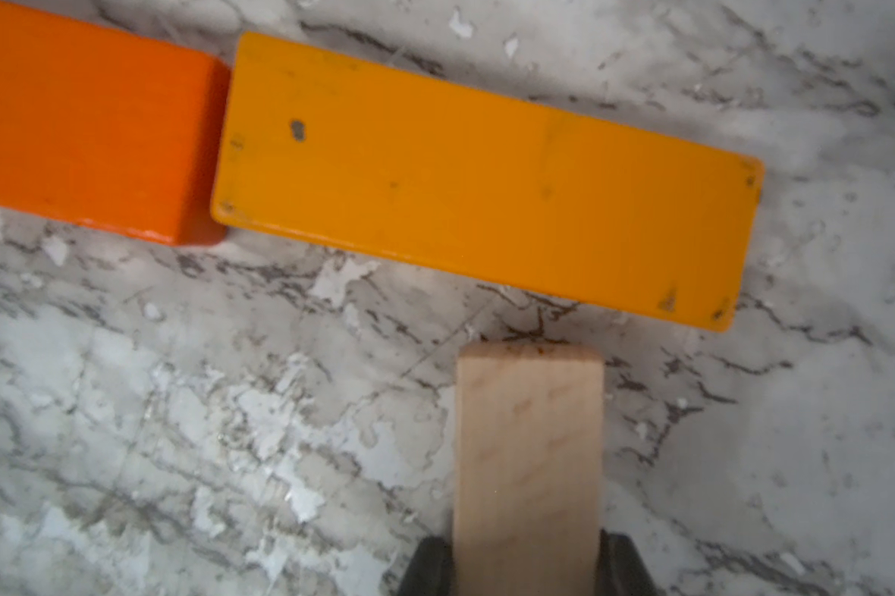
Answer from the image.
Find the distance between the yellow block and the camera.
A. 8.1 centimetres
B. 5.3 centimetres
A. 8.1 centimetres
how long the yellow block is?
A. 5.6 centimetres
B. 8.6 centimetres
B. 8.6 centimetres
